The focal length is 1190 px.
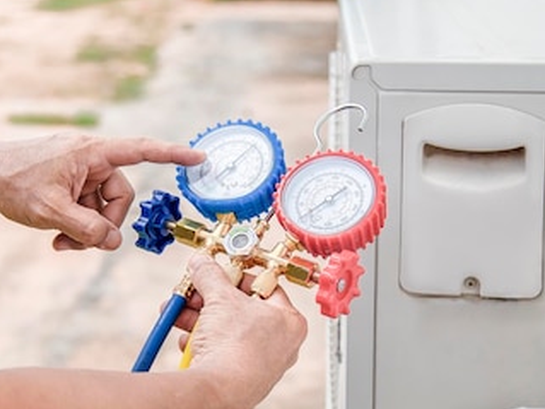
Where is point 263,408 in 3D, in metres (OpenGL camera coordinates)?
(-0.02, -0.50, -2.92)

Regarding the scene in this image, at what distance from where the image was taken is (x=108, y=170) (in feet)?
3.83

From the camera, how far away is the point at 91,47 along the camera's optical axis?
7655mm

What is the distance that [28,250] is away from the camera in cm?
403

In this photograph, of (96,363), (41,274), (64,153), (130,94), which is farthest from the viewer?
(130,94)

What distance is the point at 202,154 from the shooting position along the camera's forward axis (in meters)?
1.05

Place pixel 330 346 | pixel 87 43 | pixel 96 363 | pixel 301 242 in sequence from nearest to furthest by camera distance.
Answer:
pixel 301 242
pixel 330 346
pixel 96 363
pixel 87 43

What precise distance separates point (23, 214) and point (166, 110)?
4732 millimetres

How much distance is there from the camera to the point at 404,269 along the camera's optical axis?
44.9 inches

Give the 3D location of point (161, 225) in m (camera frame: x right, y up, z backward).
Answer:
(-0.10, -0.02, -1.04)

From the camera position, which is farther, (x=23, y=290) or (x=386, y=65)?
(x=23, y=290)

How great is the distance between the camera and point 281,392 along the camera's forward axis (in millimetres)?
2997

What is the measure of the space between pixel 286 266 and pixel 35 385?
241mm

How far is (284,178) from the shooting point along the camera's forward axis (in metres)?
0.99

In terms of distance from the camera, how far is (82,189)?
3.87 ft

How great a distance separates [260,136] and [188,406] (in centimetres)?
28

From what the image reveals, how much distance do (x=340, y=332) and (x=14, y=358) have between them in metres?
1.94

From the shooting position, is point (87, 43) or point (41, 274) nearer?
point (41, 274)

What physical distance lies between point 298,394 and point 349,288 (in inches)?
81.8

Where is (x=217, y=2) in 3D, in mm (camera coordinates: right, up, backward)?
(-414, 1526, -9038)

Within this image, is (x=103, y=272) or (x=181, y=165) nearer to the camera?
(x=181, y=165)

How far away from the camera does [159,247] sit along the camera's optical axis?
106cm

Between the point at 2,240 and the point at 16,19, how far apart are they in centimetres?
465
